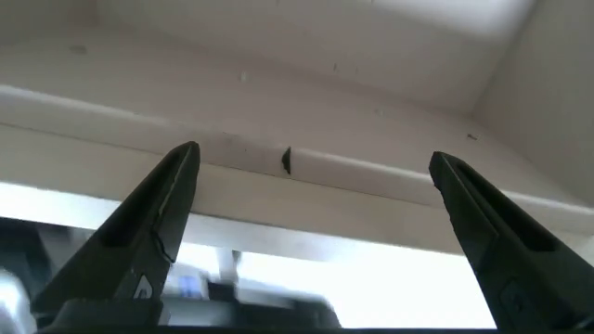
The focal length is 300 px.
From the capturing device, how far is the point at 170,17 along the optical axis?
24.5 cm

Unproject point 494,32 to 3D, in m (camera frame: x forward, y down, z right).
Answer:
(0.253, -0.115, 0.167)

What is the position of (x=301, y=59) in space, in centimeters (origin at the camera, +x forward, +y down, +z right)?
(26.7, -9.5, 0.4)

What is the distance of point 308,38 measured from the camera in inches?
10.16

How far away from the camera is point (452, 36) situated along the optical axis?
0.845ft

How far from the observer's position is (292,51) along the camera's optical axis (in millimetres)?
264

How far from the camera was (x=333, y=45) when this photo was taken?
262 millimetres

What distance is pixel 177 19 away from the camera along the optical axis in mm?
247

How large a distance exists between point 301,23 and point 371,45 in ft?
0.210

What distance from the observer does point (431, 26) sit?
25.3 centimetres

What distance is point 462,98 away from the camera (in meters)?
0.286

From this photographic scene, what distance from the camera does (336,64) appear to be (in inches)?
10.66

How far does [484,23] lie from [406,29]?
63mm

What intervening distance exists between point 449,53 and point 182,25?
231 mm

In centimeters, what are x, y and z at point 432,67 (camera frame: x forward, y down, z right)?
(27.2, -9.1, 12.4)

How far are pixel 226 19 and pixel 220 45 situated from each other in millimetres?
22
